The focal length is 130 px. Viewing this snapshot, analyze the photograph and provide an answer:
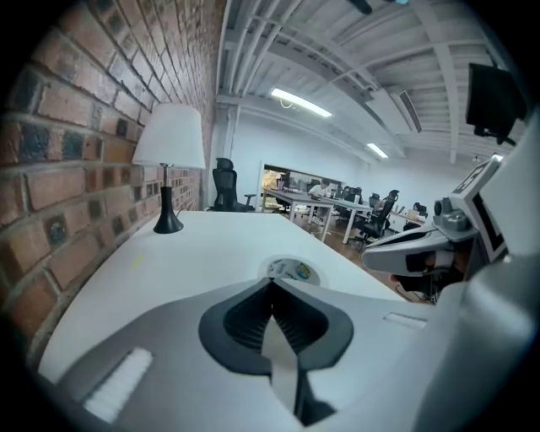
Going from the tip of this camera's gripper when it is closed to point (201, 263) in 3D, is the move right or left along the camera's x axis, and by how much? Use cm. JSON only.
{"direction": "left", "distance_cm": 14.9}

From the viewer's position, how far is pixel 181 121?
23.8cm

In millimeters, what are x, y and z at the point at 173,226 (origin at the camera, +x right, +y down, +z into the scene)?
(-292, 34, 334)

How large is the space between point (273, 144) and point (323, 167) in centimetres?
182.5

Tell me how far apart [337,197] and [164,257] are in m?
3.09

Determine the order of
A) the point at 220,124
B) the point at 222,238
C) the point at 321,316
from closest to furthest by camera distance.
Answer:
the point at 321,316, the point at 222,238, the point at 220,124

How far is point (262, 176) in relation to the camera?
131.65 inches

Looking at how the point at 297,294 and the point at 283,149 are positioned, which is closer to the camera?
the point at 297,294

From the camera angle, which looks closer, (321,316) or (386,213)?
(321,316)

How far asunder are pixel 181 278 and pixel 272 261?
16.7 centimetres

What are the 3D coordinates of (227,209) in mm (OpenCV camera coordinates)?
(-623, -87, 1851)

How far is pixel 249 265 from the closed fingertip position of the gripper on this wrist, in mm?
168

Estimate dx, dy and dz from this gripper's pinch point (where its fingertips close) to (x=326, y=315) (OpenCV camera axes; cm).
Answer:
(1.9, -0.6, -6.2)

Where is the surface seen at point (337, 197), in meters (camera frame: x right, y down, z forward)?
(1.562, -0.424, 2.688)

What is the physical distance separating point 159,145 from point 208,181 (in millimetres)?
2987

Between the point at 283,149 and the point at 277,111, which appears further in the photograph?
the point at 283,149

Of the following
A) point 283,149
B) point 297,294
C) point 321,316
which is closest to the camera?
point 321,316

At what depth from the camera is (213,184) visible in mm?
2935

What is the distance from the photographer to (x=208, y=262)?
24.5cm

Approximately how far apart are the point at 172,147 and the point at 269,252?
0.35 meters

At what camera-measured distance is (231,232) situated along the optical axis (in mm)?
403

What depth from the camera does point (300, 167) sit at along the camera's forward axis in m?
3.62

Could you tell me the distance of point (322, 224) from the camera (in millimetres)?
3200

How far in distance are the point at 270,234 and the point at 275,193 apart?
5.580 feet

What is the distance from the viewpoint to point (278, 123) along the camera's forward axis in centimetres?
296.4

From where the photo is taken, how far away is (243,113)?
8.493 feet

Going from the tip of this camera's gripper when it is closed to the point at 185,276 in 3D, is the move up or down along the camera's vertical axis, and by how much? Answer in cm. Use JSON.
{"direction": "down", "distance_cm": 5.8}
